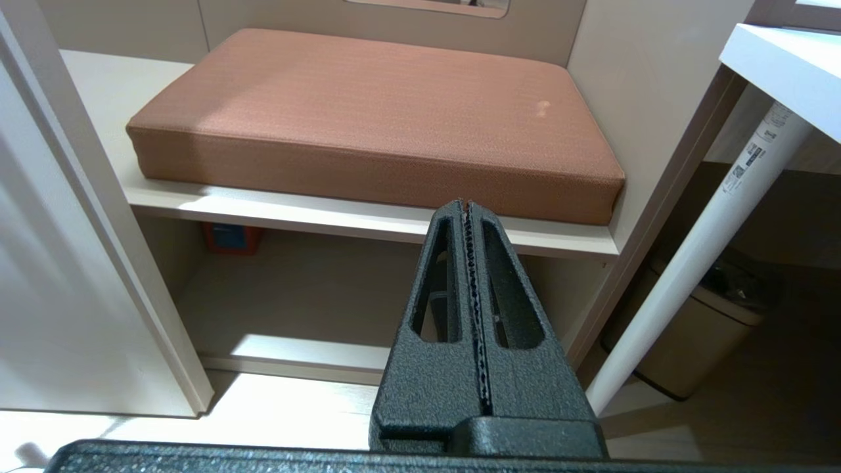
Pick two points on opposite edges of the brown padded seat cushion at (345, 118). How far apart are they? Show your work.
Real size: about 66.3 cm
Edge pixels: (153, 98), (609, 146)
Size in the image = sqrt((609 - 153)^2 + (146 - 98)^2) = 459 px
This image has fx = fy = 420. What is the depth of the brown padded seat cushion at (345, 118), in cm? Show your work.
Distance from the camera = focal length * real size / size in the image = 420 * 66.3 / 459 = 60.7 cm
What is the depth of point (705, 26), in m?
0.44
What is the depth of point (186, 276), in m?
0.90
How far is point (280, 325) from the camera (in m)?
0.86
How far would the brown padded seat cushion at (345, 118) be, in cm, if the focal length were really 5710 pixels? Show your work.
Distance from the camera = focal length * real size / size in the image = 5710 * 66.3 / 459 = 824.8 cm
